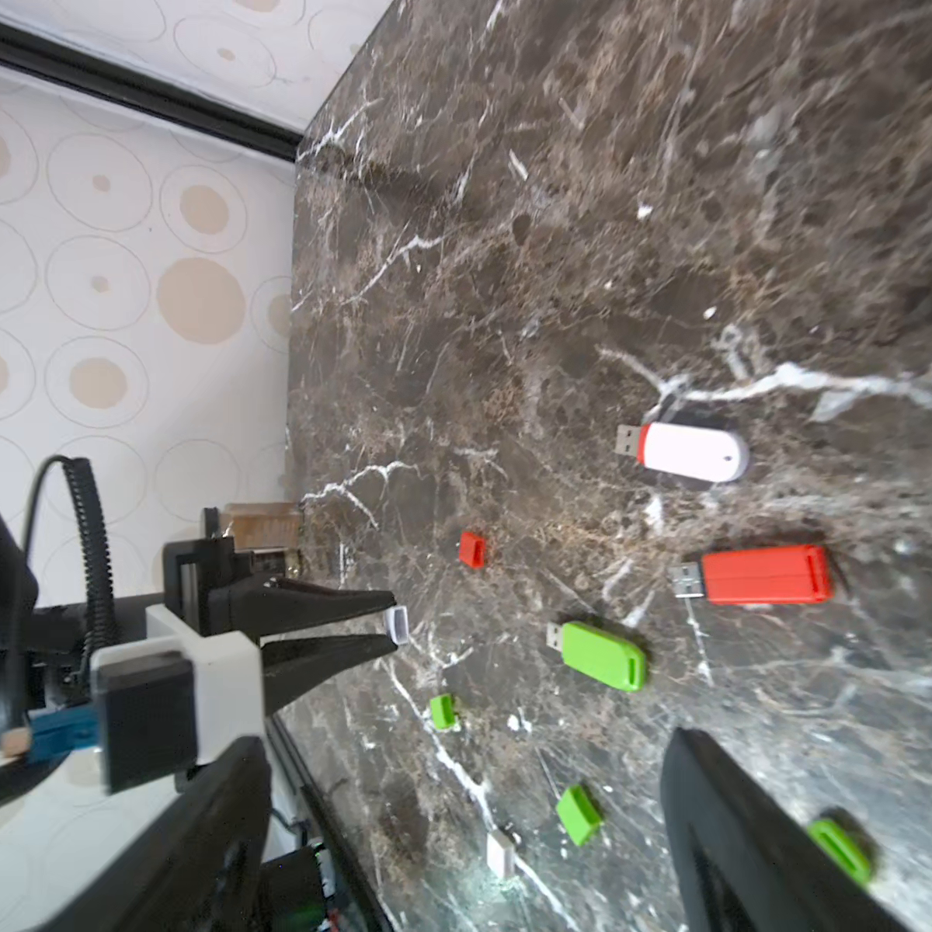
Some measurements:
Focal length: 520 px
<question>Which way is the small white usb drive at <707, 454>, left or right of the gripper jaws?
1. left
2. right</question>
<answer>2.</answer>
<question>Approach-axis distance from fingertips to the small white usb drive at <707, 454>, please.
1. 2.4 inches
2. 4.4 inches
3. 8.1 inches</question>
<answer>2.</answer>
